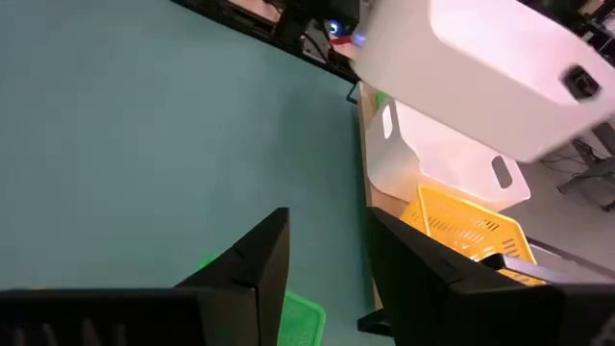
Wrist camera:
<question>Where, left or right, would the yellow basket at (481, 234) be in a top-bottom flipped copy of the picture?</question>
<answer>Right.</answer>
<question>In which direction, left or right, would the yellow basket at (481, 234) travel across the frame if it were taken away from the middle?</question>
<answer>Right.</answer>
